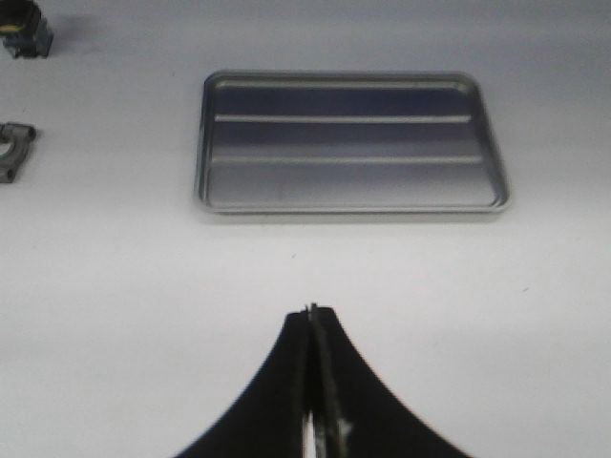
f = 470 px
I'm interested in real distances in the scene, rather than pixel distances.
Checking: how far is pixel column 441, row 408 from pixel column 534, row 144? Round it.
About 9 inches.
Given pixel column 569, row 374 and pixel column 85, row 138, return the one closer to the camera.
Pixel column 569, row 374.
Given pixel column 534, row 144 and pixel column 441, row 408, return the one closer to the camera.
Pixel column 441, row 408.
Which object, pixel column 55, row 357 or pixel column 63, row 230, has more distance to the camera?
Pixel column 63, row 230.
